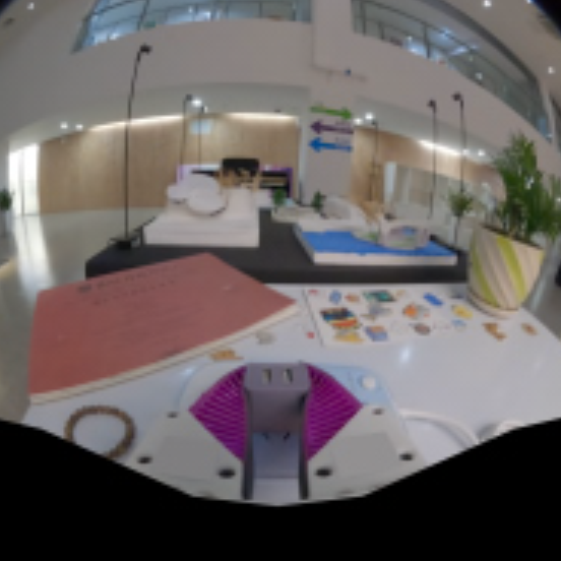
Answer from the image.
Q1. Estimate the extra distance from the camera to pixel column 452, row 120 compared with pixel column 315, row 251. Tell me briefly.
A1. Around 2.30 m, I think.

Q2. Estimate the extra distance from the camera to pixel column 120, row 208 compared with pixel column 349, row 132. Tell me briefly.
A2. Around 1.70 m, I think.

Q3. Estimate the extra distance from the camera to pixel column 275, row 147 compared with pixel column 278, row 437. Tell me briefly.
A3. Around 4.50 m, I think.

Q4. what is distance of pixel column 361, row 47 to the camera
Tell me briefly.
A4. Somewhere near 2.29 m.

